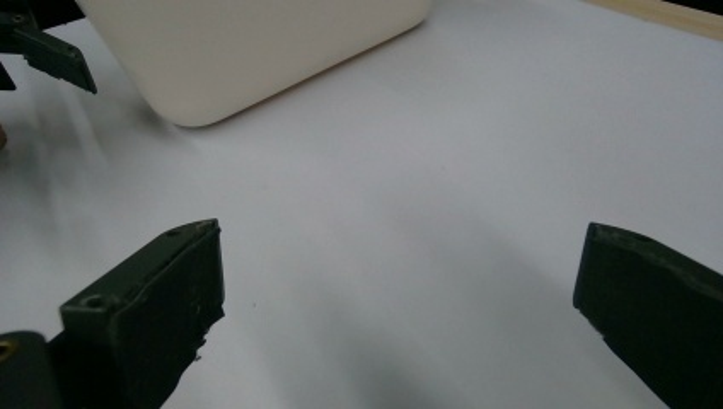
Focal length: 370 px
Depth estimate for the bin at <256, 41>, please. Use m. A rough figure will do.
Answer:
I'd say 0.23 meters.
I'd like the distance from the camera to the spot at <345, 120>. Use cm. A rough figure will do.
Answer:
25 centimeters.
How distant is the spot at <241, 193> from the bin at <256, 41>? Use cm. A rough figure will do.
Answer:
Around 10 centimeters, point to point.
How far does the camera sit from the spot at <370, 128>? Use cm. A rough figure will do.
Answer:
About 24 centimeters from the camera.
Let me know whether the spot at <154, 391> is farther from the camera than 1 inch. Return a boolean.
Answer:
true
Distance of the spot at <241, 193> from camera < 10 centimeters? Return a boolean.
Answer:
false
